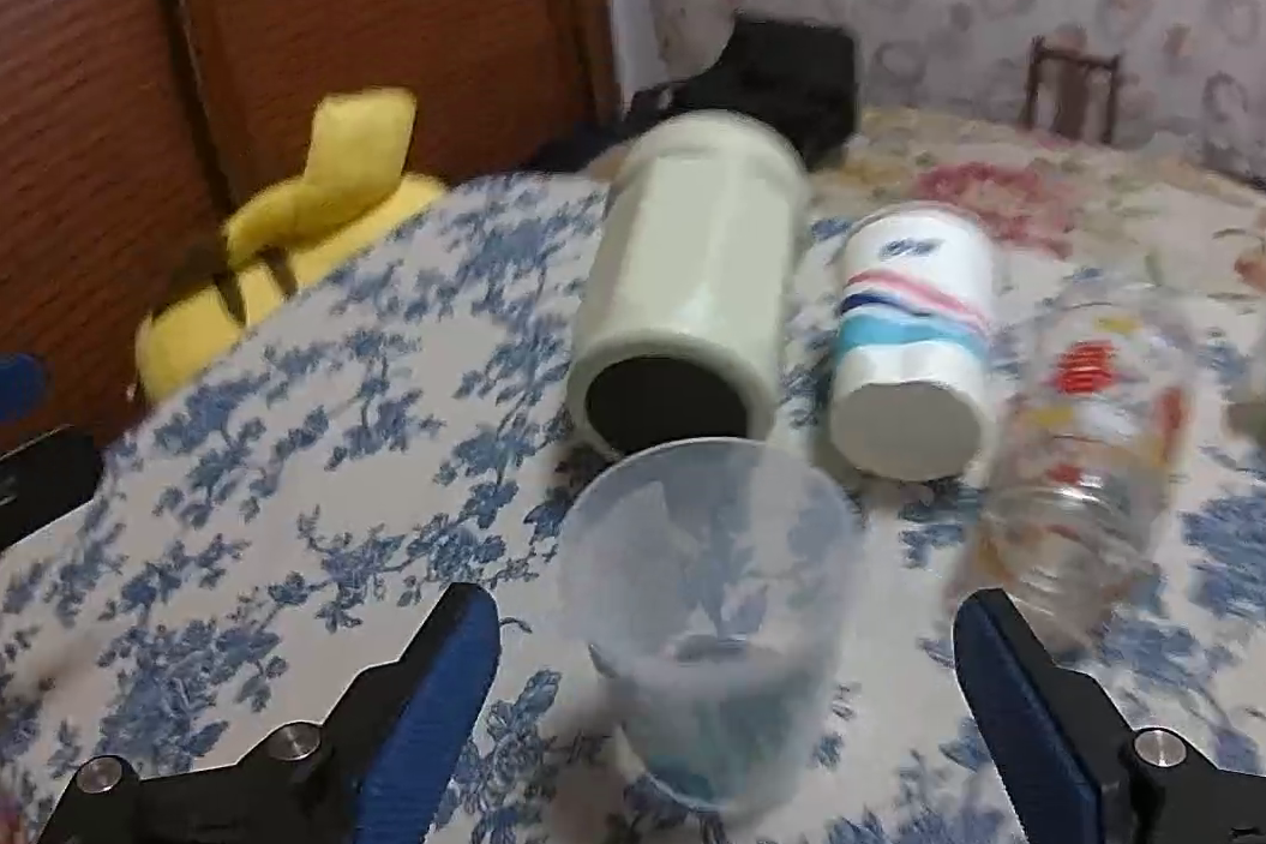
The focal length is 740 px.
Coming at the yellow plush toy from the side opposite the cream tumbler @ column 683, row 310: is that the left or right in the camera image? left
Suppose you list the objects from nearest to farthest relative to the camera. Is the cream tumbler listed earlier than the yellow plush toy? yes
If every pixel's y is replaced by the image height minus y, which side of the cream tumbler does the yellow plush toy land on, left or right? left
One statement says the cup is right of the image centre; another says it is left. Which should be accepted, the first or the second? the first
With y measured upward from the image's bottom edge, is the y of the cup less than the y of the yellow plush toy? yes
